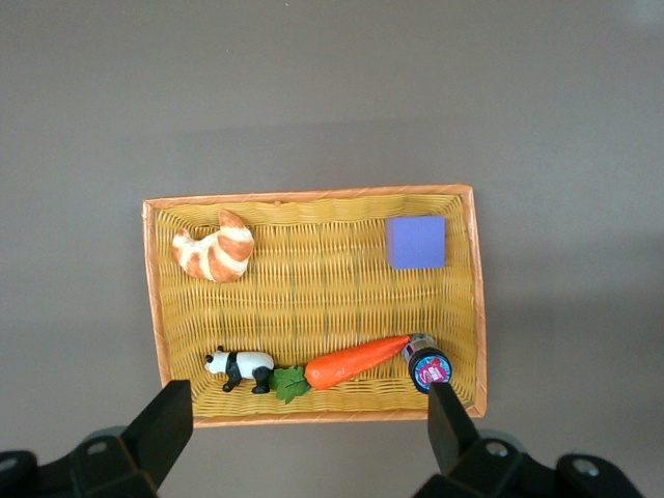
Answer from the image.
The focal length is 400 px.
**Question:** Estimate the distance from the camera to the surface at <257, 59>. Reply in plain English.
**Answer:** In this image, the depth of the surface at <257, 59> is roughly 52.6 centimeters.

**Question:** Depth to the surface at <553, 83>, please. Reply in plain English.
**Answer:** The camera depth at the surface at <553, 83> is 52.5 centimeters.

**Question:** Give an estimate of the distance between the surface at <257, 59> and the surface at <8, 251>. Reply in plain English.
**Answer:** As the crow flies, the surface at <257, 59> to the surface at <8, 251> is 42.8 centimeters.

